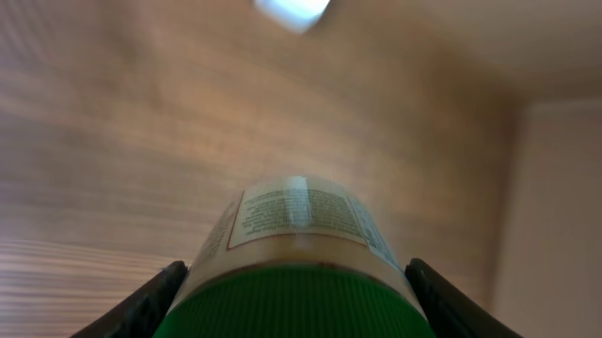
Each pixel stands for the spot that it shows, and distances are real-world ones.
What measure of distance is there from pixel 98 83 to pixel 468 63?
2.454 ft

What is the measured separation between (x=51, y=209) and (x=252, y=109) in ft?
0.85

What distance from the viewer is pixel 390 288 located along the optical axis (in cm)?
6.7

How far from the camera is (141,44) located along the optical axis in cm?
35.8

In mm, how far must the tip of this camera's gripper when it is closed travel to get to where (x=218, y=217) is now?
337

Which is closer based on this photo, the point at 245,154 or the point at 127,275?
the point at 127,275

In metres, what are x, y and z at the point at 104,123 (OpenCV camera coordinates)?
(-0.221, -0.052, 0.340)

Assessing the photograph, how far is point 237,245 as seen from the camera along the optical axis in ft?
0.24

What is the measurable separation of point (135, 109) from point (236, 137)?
0.13m

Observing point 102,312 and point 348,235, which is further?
point 102,312

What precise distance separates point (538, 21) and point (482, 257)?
0.55 m

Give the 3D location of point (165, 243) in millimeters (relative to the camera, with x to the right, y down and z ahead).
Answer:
(-169, 91, 376)

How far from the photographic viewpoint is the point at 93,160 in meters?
0.34

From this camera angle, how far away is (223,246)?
0.07 meters

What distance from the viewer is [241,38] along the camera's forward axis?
0.42 m

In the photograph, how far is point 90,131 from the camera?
1.094 ft

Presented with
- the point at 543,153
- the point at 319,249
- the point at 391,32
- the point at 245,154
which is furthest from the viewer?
the point at 543,153

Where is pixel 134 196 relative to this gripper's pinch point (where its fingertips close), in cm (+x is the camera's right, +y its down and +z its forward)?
(-19.6, -0.2, 26.3)

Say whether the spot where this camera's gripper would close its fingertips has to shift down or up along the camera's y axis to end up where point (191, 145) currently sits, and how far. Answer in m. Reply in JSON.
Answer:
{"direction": "up", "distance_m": 0.065}

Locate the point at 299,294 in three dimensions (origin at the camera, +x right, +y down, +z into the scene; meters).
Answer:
(0.000, 0.024, 0.059)

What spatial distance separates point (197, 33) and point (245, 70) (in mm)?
76

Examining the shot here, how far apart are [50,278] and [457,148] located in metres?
0.76

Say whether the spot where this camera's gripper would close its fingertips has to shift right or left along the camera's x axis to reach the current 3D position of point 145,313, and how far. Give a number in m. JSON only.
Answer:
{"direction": "left", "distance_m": 0.032}

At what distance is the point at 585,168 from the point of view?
0.73m

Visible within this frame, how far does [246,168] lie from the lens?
0.43 metres

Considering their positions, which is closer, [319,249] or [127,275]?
[319,249]

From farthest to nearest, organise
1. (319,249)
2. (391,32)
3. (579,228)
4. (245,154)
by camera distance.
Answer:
(579,228) → (391,32) → (245,154) → (319,249)
